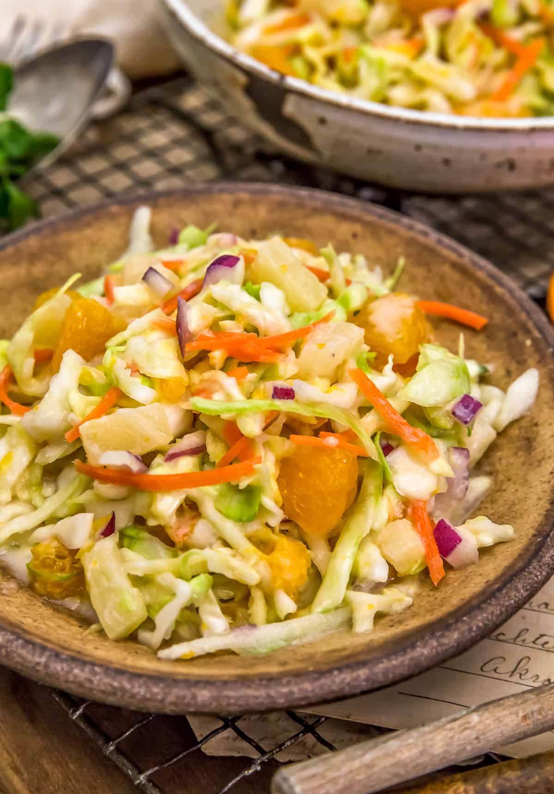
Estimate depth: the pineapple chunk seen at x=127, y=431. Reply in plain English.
The pineapple chunk seen at x=127, y=431 sits 297 mm from the camera.

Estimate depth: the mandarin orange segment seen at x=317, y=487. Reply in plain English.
The mandarin orange segment seen at x=317, y=487 sits 296 mm from the camera.

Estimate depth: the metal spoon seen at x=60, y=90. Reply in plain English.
The metal spoon seen at x=60, y=90 sits 528 mm from the camera.

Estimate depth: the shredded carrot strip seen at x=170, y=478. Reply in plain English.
The shredded carrot strip seen at x=170, y=478 sits 296 mm from the camera.

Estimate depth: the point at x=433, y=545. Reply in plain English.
The point at x=433, y=545 sits 304 mm from the camera.

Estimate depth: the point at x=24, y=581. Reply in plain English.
The point at x=24, y=581 sits 304 mm from the camera.

